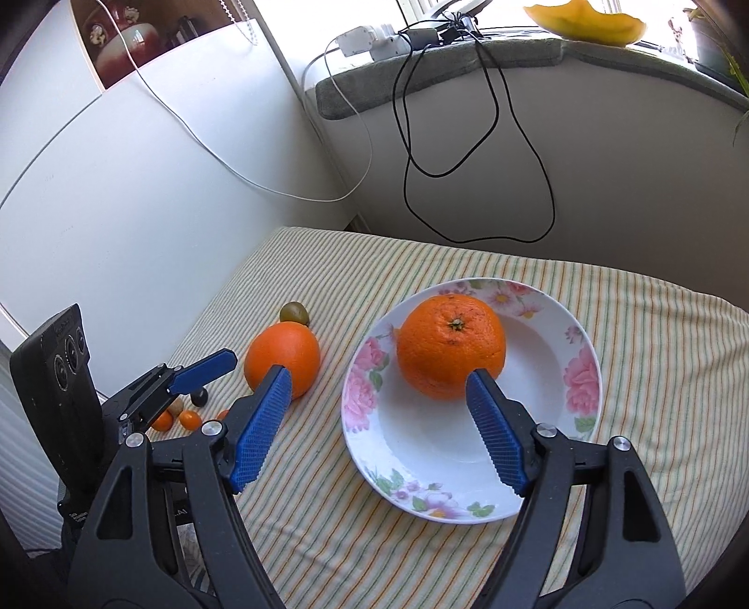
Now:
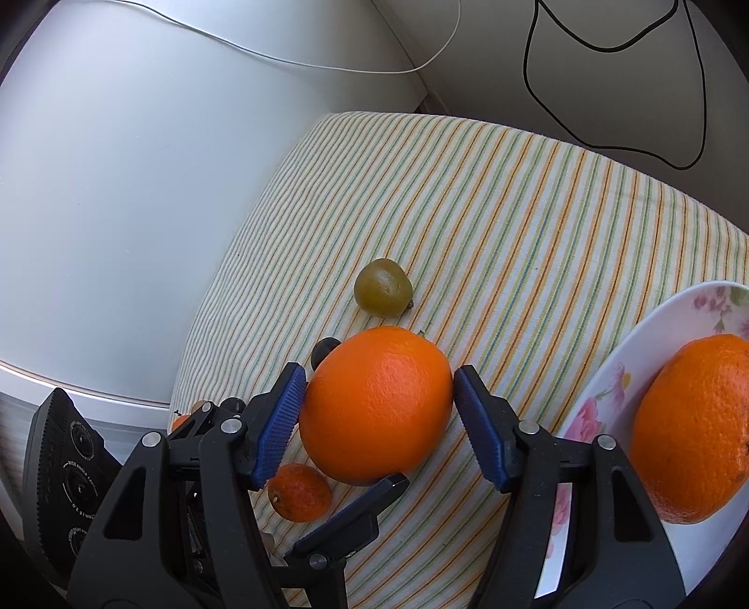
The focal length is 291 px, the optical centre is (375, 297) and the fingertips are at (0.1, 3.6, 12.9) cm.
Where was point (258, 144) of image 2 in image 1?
[235, 241]
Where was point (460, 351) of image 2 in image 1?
[329, 343]
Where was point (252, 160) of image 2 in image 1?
[229, 252]
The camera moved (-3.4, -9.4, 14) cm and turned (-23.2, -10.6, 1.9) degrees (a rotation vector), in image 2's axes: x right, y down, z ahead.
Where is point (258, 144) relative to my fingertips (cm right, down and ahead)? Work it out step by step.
Match in image 1: (235, 241)
Lens distortion: too large to triangulate
Depth by eye ≈ 25.9 cm
Right of the camera ≈ -12.4 cm
Down from the camera ≈ -16.2 cm
From the fingertips = (right, down, depth) - fingertips = (-12.4, -16.2, 25.9) - (0.1, 3.6, 12.9) = (-12.5, -19.8, 13.0) cm
If I closed now, would that point be between the fingertips? no
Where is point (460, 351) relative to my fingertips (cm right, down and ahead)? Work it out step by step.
Match in image 1: (329, 343)
Lens distortion: small
Without the rotation = (329, 343) rotated by (23.2, 10.6, -1.9) degrees = (383, 224)
Shift in y = 224 - 351 = -127 px
Pixels from centre = 224 - 297 = -73 px
Depth = (focal length · move down - pixels from centre · move ahead) / shift = (291 · (-9.4) - (-73) · 14) / (-127) = (-2735.4 - (-1022)) / (-127) = -1713.4 / (-127) = 13.5 cm
Right of the camera ≈ 4.1 cm
Down from the camera ≈ 2.6 cm
From the fingertips = (right, down, depth) - fingertips = (4.1, 2.6, 13.5) - (0.1, 3.6, 12.9) = (4.0, -1.0, 0.6) cm
If I closed now, would that point be between the fingertips? maybe
